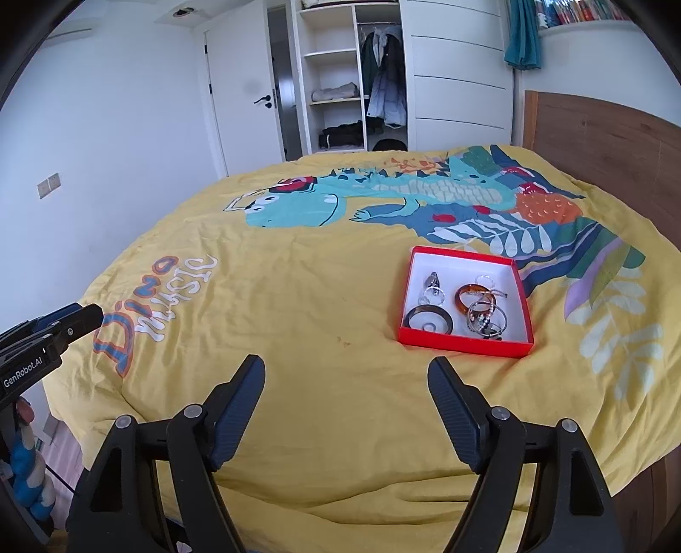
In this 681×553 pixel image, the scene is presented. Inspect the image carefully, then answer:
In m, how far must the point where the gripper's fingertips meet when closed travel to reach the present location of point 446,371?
0.052

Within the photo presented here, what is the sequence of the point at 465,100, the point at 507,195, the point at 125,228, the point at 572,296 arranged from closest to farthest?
the point at 572,296 → the point at 507,195 → the point at 465,100 → the point at 125,228

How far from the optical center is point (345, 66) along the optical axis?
1513mm

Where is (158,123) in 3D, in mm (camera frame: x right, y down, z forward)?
(-1507, -1336, 1367)

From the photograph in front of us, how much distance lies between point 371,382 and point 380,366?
0.090 ft

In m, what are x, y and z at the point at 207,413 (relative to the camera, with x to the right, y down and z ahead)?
(-0.044, 0.039, 0.068)

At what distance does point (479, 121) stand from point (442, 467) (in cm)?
185.0

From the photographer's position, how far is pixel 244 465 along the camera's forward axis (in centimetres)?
24.1

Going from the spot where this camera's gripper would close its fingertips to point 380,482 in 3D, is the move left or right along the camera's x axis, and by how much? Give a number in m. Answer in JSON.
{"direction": "right", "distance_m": 0.035}

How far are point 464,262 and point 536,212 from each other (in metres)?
0.373

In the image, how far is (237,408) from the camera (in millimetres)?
78

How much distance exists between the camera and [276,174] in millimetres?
1146

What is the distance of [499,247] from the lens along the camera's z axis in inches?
20.14

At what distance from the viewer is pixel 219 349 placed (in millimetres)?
375

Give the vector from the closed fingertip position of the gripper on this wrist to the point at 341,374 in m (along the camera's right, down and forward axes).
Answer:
(-0.008, 0.074, 0.205)

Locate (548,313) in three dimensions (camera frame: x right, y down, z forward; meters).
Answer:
(0.334, 0.038, 0.339)

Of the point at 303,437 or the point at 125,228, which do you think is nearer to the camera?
the point at 303,437

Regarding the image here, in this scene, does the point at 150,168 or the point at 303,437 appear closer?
the point at 303,437

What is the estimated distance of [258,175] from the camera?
1187mm

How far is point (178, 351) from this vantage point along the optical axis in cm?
37.0

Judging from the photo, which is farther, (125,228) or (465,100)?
(125,228)

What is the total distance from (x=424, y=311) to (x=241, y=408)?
36.7 cm

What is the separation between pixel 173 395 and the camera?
0.304 meters

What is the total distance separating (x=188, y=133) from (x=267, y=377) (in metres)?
2.471

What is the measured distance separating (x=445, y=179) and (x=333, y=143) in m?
1.123

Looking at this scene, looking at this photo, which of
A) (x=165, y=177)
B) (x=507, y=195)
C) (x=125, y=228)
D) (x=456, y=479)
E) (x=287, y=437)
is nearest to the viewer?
(x=456, y=479)

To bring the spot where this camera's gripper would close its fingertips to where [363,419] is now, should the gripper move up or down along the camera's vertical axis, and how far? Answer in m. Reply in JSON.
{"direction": "down", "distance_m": 0.115}
